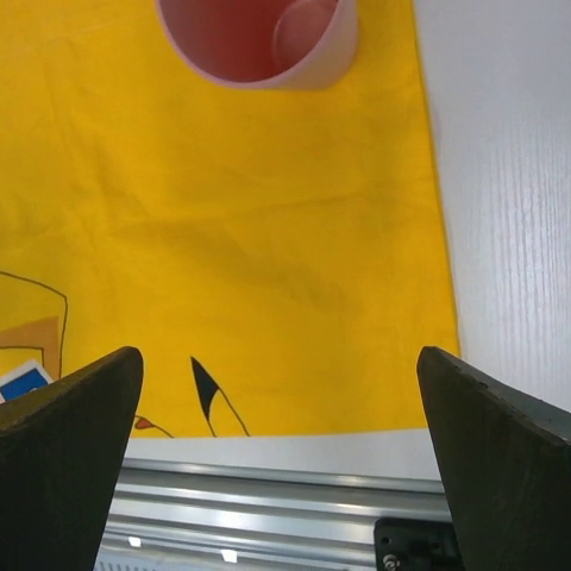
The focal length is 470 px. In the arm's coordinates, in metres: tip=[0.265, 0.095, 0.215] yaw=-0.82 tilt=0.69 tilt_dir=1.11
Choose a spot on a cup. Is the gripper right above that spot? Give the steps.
Cup: pixel (258, 42)
Going straight down, the gripper lands at: (359, 254)
Error right in the picture ≈ -0.069 m
Error up in the picture ≈ 0.141 m
Picture right, in the arm's axes = (cos(yaw), sin(yaw)) = (cos(-0.82), sin(-0.82)) = (0.682, -0.731)
Picture up, in the arm's axes = (-sin(yaw), cos(yaw)) = (0.731, 0.682)
Move = error right × picture right + error up × picture up = -0.069 × (0.682, -0.731) + 0.141 × (0.731, 0.682) = (0.056, 0.147) m
Goal = tip + move = (0.265, 0.095) + (0.056, 0.147) = (0.321, 0.242) m
Distance to move = √(0.056² + 0.147²) = 0.157 m
Lined up (within 0.02 m)? 0.157 ≥ 0.02, so no
